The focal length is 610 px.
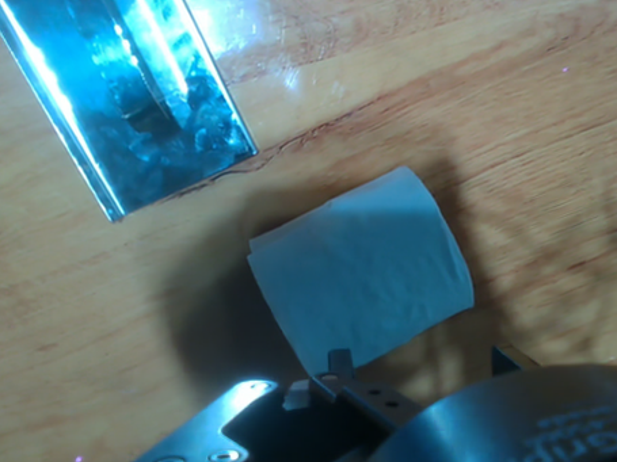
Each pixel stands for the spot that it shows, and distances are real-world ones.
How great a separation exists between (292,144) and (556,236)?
0.204 m

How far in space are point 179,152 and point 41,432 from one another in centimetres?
21.3

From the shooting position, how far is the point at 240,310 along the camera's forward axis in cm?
42.1

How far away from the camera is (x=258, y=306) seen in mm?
422

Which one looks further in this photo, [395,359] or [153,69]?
[395,359]

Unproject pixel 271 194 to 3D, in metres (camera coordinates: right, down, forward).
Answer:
(-0.024, -0.024, 0.408)

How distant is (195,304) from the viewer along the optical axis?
416 millimetres

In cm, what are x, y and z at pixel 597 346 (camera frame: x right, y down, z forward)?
(22.1, 8.8, 46.5)

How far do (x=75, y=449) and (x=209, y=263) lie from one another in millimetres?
159

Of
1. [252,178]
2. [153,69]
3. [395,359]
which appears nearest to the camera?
[153,69]

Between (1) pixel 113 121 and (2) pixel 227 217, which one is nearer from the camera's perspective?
(1) pixel 113 121

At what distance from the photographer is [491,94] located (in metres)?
0.413

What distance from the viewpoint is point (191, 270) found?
1.348 ft

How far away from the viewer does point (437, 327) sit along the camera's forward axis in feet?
1.458

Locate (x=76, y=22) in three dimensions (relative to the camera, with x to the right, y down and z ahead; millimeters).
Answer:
(-136, -122, 365)

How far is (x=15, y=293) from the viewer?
399 mm

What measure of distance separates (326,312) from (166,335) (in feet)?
0.454

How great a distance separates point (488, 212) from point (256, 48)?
7.64 inches

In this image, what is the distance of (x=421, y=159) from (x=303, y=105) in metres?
0.089

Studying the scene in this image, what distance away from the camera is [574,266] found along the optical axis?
17.63 inches

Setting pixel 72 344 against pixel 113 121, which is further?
pixel 72 344

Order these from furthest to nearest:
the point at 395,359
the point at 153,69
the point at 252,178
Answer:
the point at 395,359
the point at 252,178
the point at 153,69

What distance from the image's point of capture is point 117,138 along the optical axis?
0.382 meters
